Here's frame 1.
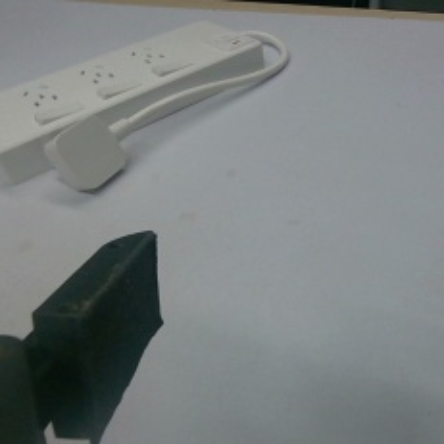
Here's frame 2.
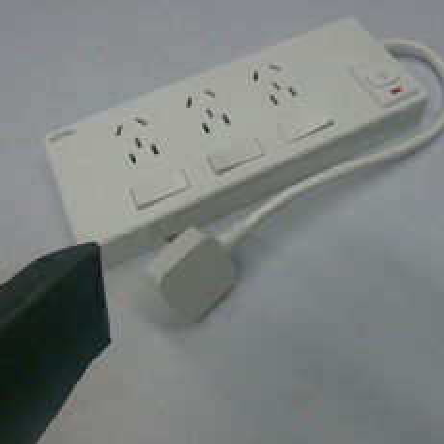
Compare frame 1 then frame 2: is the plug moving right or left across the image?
right
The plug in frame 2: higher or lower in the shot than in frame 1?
lower
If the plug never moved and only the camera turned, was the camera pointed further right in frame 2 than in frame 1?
no
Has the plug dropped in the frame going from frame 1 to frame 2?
yes
